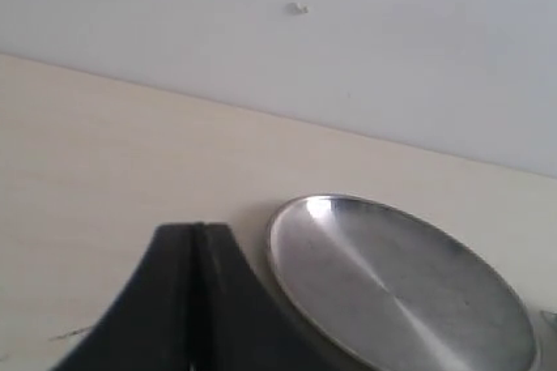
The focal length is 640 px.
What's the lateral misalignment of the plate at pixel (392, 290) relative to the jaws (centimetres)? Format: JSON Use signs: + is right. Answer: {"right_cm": 15.1}
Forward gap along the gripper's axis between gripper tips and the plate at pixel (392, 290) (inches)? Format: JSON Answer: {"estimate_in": 12.0}
